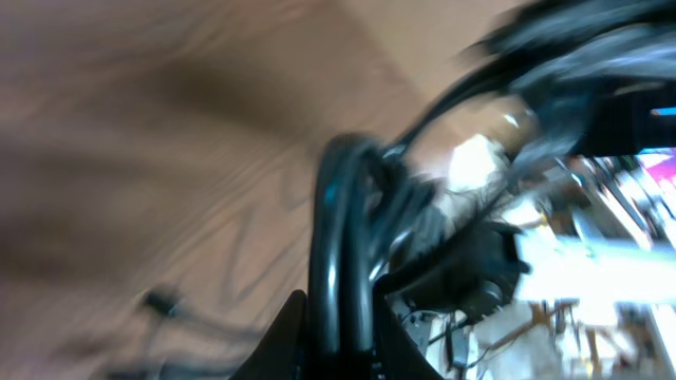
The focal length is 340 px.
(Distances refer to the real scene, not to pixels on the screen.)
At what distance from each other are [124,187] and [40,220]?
0.210ft

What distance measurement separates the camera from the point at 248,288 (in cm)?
33.8

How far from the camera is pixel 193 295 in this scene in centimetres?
30.2

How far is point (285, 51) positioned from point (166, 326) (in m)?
0.453

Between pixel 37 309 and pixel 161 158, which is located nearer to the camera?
pixel 37 309

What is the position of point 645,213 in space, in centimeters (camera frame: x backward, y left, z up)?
(-200.0, -180.0, -13.8)

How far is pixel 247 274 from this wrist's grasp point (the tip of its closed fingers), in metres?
0.270

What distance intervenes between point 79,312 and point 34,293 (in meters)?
0.031

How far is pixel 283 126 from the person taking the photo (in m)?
0.480

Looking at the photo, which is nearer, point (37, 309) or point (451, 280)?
point (37, 309)

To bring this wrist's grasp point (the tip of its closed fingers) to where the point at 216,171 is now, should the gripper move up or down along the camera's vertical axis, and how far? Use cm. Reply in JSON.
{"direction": "up", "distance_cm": 5.4}

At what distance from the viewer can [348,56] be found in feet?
2.316

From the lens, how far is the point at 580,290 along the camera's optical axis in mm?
338

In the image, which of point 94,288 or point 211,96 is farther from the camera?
point 211,96

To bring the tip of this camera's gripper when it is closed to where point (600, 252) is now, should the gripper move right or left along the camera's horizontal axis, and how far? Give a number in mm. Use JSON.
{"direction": "right", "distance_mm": 264}

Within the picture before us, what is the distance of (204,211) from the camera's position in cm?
34.5

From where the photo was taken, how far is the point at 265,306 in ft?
1.118

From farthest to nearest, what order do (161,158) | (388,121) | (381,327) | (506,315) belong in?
(506,315) > (388,121) > (161,158) > (381,327)

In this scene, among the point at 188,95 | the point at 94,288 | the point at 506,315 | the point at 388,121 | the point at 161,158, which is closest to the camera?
the point at 94,288

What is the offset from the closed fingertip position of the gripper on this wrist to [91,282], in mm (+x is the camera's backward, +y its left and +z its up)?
(-163, 189, -36)

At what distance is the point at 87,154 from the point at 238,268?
0.551ft

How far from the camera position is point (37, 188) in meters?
0.263

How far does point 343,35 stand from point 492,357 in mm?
2015

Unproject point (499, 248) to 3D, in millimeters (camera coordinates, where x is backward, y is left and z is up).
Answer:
(-360, -167, -61)

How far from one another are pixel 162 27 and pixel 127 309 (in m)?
0.334

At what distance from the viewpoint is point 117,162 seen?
312 millimetres

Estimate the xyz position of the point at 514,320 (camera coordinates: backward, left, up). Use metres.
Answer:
(-2.336, -1.196, -0.893)
